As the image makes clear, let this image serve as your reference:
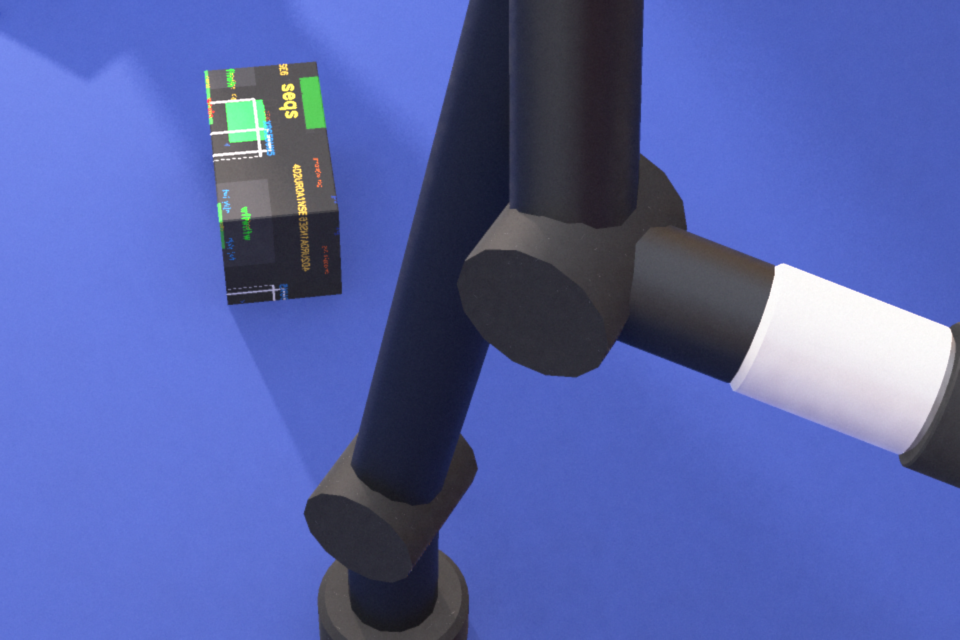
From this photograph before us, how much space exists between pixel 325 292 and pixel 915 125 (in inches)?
16.51

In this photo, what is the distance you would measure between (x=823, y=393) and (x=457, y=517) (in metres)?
0.464

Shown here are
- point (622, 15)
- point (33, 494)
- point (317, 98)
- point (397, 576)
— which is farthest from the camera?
point (317, 98)

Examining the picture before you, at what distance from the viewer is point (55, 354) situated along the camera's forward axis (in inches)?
49.86

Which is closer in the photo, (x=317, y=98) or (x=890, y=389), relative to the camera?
(x=890, y=389)

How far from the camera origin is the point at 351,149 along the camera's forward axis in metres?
1.388

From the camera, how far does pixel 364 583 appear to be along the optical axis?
3.528 ft

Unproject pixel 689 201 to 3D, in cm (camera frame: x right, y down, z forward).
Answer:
(13.5, -7.6, 136.3)

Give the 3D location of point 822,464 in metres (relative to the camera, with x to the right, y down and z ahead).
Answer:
(0.198, 0.084, 1.224)

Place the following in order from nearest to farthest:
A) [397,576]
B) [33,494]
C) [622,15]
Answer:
[622,15]
[397,576]
[33,494]

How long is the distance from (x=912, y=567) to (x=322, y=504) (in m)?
0.357

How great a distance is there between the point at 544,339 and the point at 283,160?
53.8 cm

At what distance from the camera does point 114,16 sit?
1.470 metres

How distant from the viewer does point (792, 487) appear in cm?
121.3

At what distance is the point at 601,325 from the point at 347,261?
59.3cm

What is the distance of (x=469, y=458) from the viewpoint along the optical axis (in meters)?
1.047

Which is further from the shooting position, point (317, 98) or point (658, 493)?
point (317, 98)

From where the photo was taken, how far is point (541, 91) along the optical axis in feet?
2.395

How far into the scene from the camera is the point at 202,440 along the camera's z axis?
1226 mm

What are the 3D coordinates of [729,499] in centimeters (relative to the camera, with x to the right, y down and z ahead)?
(14.2, 10.2, 120.6)

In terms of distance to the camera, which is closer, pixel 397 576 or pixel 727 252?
pixel 727 252

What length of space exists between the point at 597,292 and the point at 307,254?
552 millimetres

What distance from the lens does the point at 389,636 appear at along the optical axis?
3.607ft
